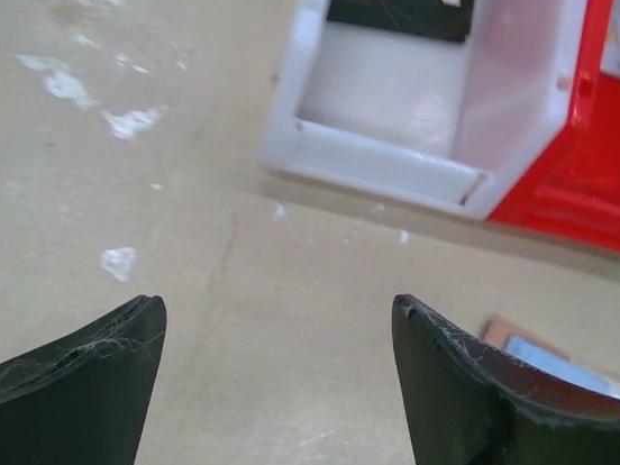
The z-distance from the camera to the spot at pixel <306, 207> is 25.9 centimeters.
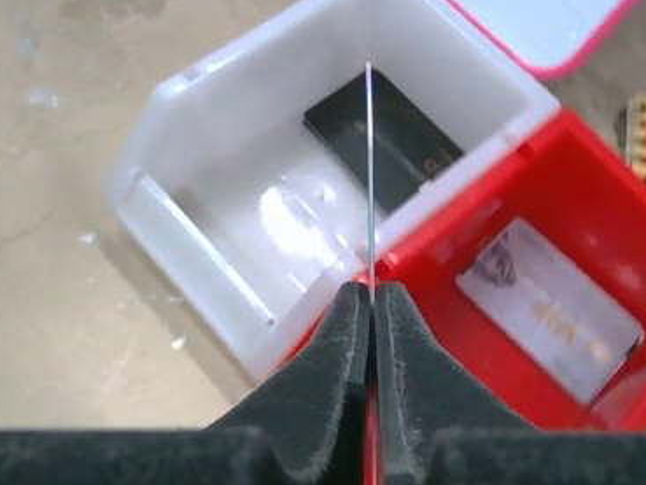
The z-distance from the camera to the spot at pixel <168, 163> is 36.6 centimeters.
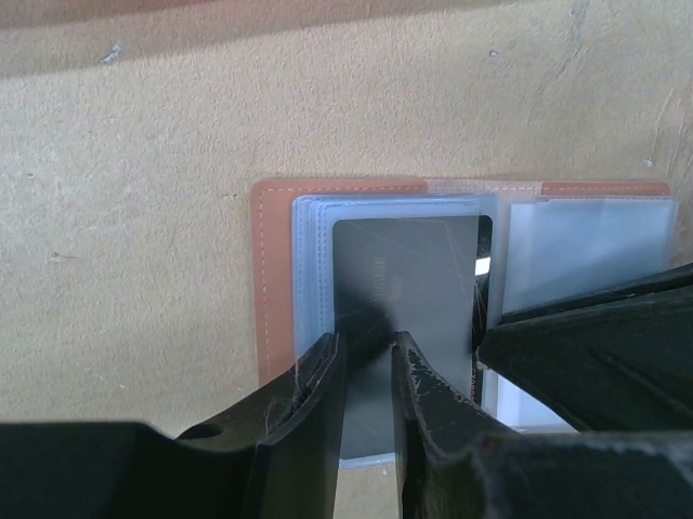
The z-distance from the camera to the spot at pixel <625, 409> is 12.8 centimeters.
